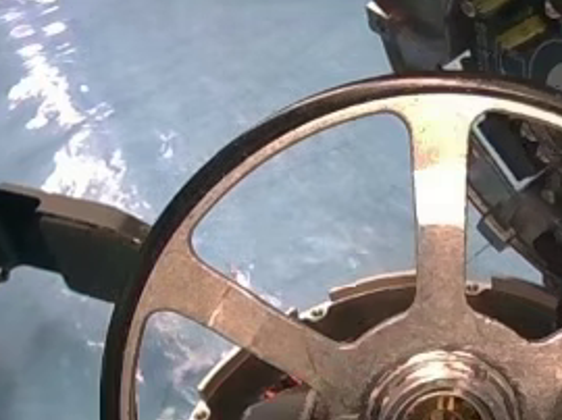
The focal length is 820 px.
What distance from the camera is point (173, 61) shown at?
395 millimetres

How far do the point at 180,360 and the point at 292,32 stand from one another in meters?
0.198

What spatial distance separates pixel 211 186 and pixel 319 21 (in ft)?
0.970

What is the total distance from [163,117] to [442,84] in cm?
26.3

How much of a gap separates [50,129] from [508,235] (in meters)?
0.264

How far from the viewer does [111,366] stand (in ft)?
0.338

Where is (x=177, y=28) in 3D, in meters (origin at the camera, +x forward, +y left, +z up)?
(0.423, 0.049, 0.087)

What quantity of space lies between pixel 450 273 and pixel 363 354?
14 mm

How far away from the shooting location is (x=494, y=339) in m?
0.094

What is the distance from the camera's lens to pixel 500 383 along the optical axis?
0.092m

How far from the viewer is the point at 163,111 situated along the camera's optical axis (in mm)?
357

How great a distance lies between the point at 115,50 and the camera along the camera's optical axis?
16.65 inches

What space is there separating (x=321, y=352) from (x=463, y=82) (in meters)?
0.036

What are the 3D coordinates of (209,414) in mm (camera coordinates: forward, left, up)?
(160, 14, -40)

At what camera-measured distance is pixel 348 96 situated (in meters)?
0.101

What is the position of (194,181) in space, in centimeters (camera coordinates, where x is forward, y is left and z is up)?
(10.3, 1.0, 0.3)

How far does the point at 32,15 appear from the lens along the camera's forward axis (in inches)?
19.50

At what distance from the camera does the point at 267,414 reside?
84 millimetres
